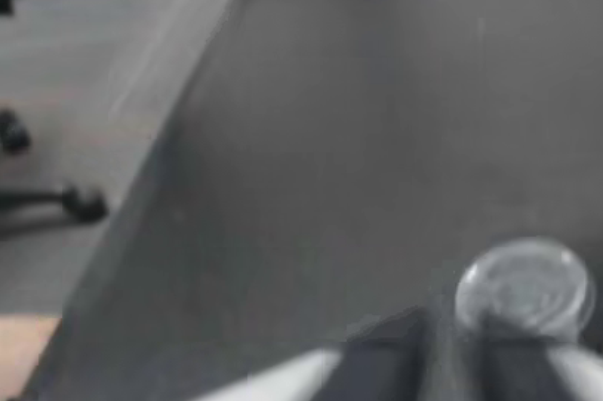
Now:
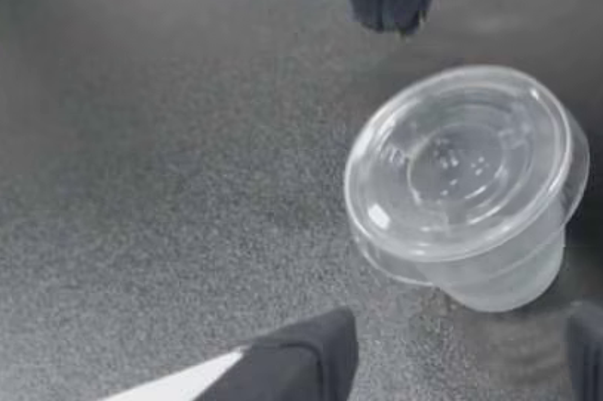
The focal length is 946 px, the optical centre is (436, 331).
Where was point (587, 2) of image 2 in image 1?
[599, 220]
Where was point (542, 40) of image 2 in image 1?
[571, 239]
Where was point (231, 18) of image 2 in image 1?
[374, 207]
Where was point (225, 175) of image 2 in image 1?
[369, 299]
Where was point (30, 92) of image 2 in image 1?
[234, 239]
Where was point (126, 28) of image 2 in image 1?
[302, 206]
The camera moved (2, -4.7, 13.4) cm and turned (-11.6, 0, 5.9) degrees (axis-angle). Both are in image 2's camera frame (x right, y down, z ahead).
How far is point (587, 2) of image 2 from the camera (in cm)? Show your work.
Same point in image 1: (599, 220)
Lens distortion: small
Without the rotation = (599, 220) rotated by (11.6, 0, -5.9) degrees = (584, 1)
Parallax in x = 584 - 587 = -3 px, too small to triangulate
Depth ~ 22.4 cm
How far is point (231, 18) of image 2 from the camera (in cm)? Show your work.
Same point in image 1: (374, 207)
Lens distortion: small
Without the rotation = (374, 207) rotated by (11.6, 0, -5.9) degrees = (348, 12)
Parallax in x = 348 - 231 = 117 px
Pixels from centre = 348 - 436 = -88 px
Depth = (focal length * move right - pixels from centre * move ahead) / parallax = (946 * 2 - (-88) * 13.4) / 117 = (1892 - (-1179.2)) / 117 = 3071.2 / 117 = 26.2 cm
